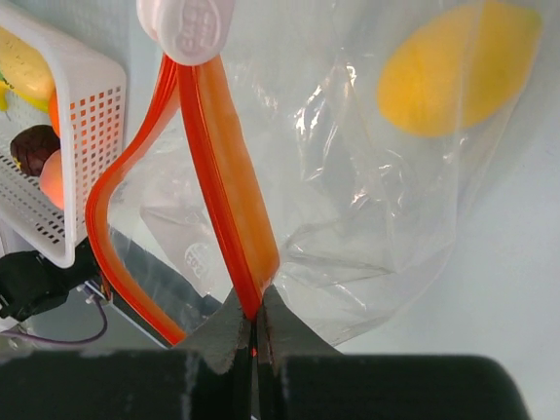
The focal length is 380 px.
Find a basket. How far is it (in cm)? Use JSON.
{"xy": [91, 82], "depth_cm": 34.8}
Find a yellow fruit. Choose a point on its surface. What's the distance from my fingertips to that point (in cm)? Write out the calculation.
Where the fingertips would meet: at (255, 280), depth ≈ 14.9 cm
Yellow fruit: at (465, 63), depth ≈ 23.9 cm
Ahead = object depth − fingertip depth = 23.9 − 14.9 = 9.0 cm
Right of the fingertips ≈ 13.2 cm
Down from the fingertips ≈ -12.7 cm
Total distance = √(ahead² + right² + down²) = √(9.0² + 13.2² + (-12.7)²) = 20.4 cm
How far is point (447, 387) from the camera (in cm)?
3.3
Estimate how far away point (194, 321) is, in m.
0.514
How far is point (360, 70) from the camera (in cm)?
27.6
